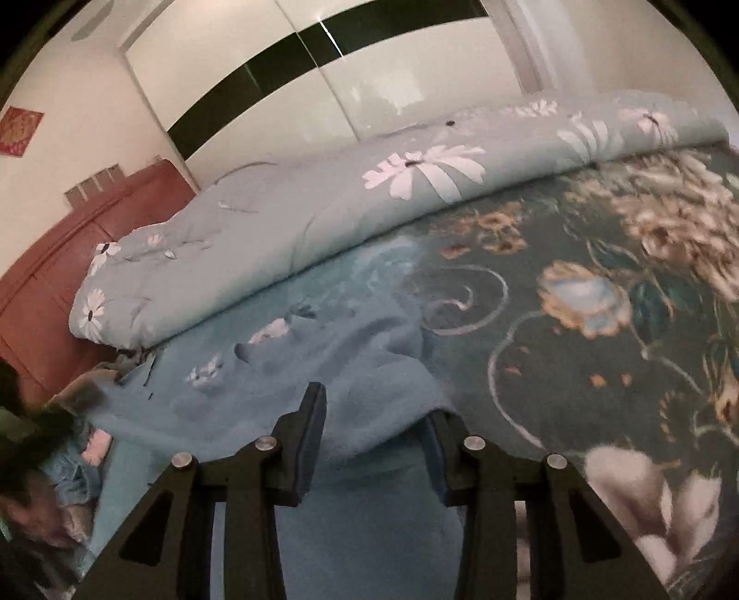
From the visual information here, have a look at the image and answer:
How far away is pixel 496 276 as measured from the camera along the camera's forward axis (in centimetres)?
22.2

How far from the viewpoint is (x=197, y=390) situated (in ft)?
0.992

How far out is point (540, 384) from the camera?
0.141 m

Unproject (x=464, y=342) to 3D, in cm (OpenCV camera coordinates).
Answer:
(6.8, 1.8, 19.2)

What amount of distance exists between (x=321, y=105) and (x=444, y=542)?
1.697 metres

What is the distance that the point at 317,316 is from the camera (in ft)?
1.006

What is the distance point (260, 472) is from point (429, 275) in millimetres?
235

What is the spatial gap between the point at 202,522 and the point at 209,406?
10.03 inches

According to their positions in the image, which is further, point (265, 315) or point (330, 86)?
point (330, 86)

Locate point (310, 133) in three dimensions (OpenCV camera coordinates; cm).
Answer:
(-32.1, -101.7, 131.2)

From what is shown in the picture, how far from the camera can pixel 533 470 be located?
0.067 metres

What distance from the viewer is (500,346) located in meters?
0.174

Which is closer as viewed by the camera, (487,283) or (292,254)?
(487,283)

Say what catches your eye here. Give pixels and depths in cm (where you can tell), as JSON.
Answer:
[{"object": "light blue fleece garment", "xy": [323, 365], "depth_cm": 21.9}, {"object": "rolled pale blue daisy-print quilt", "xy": [323, 203], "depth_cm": 42.6}, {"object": "dark floral bedspread", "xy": [600, 323], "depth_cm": 14.1}, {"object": "red headboard", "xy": [55, 259]}]

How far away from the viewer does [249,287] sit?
1.431 feet

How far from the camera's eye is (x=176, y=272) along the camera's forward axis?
2.056ft

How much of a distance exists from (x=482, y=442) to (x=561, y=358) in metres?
0.108

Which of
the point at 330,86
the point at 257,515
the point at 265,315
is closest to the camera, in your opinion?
the point at 257,515
